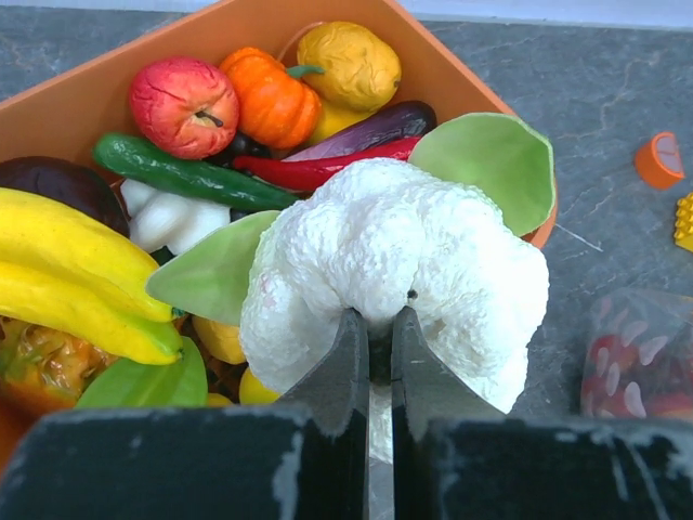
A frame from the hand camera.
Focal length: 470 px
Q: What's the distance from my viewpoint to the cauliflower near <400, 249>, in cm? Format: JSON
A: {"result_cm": 14.0}
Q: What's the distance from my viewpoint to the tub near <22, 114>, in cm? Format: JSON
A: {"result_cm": 28.8}
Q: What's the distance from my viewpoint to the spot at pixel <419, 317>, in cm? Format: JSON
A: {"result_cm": 14.5}
